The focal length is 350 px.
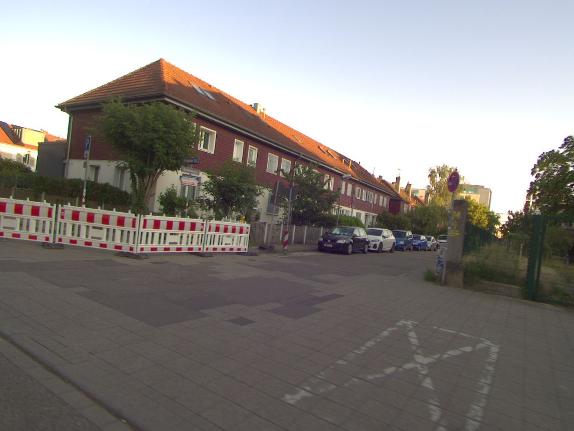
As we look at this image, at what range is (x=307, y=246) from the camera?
64.0ft

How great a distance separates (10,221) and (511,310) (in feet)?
56.4

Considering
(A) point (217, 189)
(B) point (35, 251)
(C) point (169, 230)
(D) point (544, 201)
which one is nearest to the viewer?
(B) point (35, 251)

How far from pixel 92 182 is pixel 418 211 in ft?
131

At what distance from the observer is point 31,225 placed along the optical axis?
1373cm

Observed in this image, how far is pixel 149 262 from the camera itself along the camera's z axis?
900 cm

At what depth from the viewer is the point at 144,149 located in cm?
1445

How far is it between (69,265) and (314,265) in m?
7.25

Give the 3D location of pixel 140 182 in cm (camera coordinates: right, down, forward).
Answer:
(-585, -124, 1465)

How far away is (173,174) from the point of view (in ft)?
57.5

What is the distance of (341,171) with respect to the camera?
103 feet

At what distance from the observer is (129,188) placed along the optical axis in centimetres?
1799

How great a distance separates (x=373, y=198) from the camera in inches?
1575

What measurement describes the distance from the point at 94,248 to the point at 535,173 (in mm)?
38640

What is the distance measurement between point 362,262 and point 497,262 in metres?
6.37

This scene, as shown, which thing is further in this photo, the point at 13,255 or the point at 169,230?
the point at 169,230

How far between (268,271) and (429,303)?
4.27 meters

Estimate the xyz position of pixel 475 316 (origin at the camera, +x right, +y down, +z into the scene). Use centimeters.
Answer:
(361, 185, 654)

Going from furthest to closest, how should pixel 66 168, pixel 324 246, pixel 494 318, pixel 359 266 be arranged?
pixel 66 168, pixel 324 246, pixel 359 266, pixel 494 318

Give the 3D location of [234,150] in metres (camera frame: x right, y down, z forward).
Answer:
(-2.99, -3.61, 20.75)

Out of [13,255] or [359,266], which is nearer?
[13,255]

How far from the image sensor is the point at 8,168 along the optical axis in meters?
32.5
